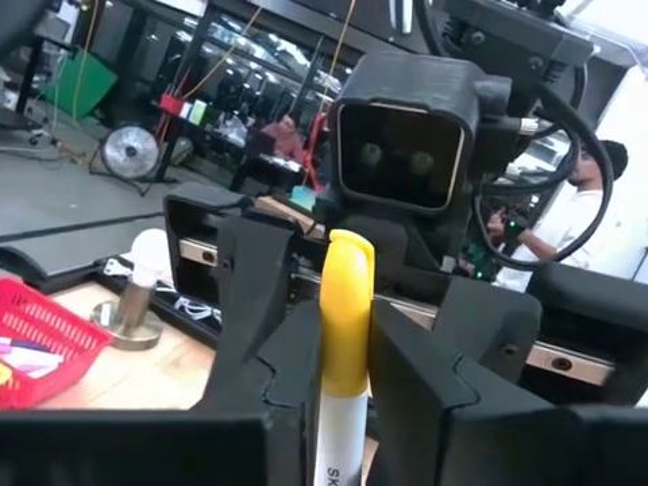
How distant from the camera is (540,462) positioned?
41 millimetres

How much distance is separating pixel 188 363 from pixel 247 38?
14.422 feet

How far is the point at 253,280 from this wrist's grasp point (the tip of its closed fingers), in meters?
0.051

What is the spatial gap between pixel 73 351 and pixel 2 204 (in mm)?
2791

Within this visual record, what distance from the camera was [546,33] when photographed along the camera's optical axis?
18.1 centimetres

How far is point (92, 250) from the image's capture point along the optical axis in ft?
8.607

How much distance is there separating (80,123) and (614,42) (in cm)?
528.5

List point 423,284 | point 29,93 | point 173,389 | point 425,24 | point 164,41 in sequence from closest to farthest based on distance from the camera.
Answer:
point 423,284
point 425,24
point 173,389
point 29,93
point 164,41

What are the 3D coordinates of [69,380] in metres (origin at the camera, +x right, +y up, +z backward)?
(-0.264, -0.142, -0.439)

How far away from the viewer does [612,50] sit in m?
4.084

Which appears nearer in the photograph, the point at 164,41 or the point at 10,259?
the point at 10,259

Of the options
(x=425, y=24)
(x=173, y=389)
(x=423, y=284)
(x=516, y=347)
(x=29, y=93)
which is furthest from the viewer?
(x=29, y=93)

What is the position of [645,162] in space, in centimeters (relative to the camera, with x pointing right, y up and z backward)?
(282.1, 70.4, -392.0)

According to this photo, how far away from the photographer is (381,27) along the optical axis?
439.7 cm

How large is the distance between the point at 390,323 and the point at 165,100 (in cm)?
457.2

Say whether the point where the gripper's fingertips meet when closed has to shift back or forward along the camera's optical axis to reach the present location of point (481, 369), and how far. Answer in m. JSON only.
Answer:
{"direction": "back", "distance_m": 0.039}

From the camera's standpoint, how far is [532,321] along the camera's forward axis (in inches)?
5.34

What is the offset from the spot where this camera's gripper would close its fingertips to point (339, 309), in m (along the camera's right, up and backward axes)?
(-0.002, 0.005, 0.012)

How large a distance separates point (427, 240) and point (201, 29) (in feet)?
15.947

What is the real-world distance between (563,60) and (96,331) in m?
0.494

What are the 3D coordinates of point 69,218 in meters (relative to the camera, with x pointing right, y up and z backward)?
(-1.733, 0.170, -2.897)

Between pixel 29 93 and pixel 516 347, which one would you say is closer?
pixel 516 347

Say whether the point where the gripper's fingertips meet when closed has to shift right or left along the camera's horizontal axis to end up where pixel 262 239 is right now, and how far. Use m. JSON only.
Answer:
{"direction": "left", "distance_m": 0.028}

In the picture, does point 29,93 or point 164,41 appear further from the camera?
point 164,41

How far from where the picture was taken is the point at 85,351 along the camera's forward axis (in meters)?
0.436

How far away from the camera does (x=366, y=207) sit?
17.3cm

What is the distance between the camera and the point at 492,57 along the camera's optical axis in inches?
7.42
